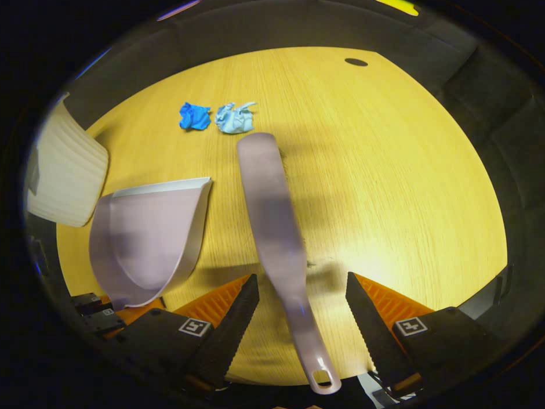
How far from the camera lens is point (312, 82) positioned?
246 millimetres

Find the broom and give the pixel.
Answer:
(274, 228)

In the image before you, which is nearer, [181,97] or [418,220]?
[418,220]

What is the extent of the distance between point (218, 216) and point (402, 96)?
37.8 cm

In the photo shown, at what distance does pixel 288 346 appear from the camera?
0.138 meters

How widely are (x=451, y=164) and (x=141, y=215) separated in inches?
17.88

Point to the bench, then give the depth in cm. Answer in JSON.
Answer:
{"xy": [402, 188], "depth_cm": 17.1}

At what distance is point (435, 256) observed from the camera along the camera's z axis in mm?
141

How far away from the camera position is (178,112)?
0.876 ft

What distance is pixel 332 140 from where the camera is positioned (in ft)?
0.663

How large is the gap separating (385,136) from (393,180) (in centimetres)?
7.5

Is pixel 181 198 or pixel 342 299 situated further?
pixel 181 198

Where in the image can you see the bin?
[62, 176]

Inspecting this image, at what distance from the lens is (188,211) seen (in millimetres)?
202

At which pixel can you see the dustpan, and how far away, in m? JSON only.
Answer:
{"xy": [149, 239], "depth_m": 0.200}

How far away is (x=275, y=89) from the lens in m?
0.249

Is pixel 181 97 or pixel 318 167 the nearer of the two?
pixel 318 167

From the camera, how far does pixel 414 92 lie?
0.733 ft

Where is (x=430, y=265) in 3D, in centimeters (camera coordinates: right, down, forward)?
(17.2, 7.7, 13.9)

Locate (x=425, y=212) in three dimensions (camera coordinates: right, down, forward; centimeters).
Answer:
(17.3, 0.9, 15.8)

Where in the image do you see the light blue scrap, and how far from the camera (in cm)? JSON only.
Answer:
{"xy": [233, 117], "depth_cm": 21.3}

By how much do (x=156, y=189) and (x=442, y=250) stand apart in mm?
371
